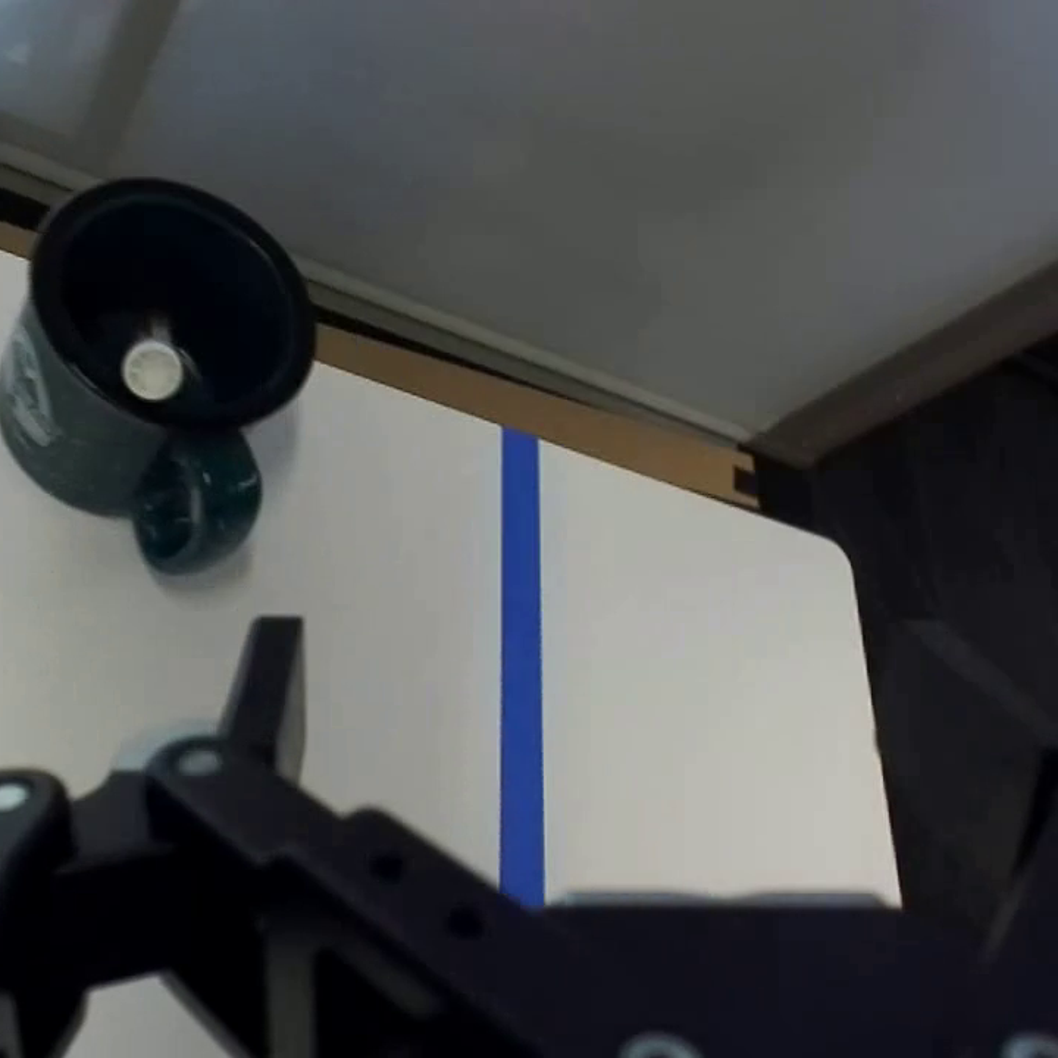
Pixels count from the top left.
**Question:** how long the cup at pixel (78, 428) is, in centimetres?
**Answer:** 13.0 cm.

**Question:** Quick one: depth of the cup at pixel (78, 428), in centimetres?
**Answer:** 37.6 cm.

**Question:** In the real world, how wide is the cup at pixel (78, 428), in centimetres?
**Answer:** 9.1 cm.

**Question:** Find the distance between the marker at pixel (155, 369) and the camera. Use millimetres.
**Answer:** 349 mm.

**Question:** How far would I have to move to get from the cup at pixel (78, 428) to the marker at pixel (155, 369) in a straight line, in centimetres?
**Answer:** 4.5 cm.

